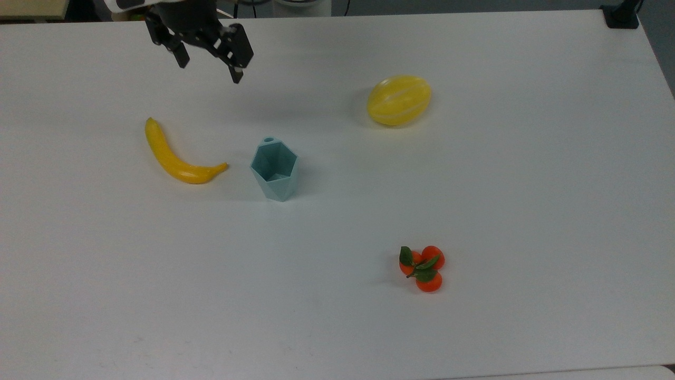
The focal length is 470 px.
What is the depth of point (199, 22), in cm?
60.5
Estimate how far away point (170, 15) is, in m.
0.587
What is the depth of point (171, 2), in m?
0.578
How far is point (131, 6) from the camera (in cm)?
55.0
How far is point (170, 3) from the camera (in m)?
0.577
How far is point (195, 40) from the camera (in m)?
0.644
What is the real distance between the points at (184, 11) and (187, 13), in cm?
0.5
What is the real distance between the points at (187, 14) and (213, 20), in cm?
4.4
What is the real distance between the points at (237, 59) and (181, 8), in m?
0.107
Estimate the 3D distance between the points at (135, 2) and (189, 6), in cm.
6.2
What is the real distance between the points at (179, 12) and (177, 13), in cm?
0.3
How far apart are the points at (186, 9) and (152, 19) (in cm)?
9.8
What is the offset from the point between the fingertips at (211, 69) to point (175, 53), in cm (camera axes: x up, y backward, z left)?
1.8, 2.7, 4.6
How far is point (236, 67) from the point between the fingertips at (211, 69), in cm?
6.4
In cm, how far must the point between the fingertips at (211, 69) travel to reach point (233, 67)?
6.7
